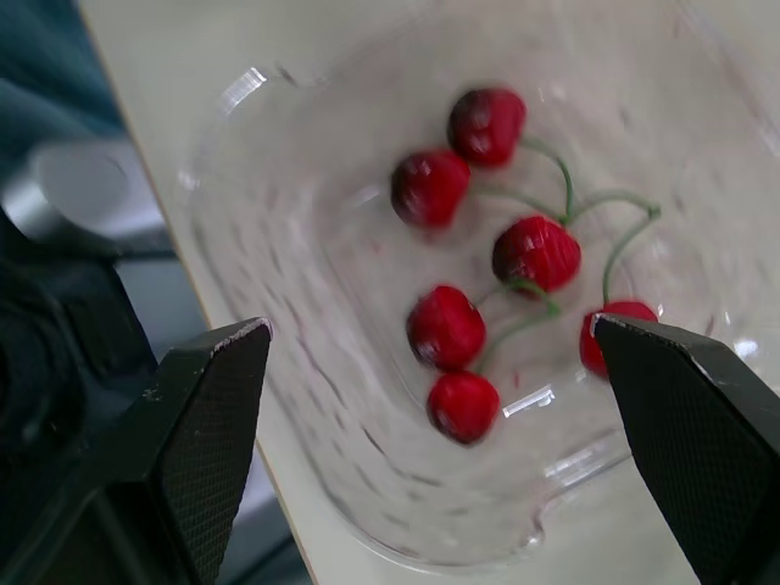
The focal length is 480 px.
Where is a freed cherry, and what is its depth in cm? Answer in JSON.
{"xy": [429, 183], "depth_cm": 18.1}
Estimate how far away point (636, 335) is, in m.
0.089
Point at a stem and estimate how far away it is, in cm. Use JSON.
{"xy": [653, 213], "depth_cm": 18.8}
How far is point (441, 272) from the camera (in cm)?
20.0
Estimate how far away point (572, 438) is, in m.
0.184
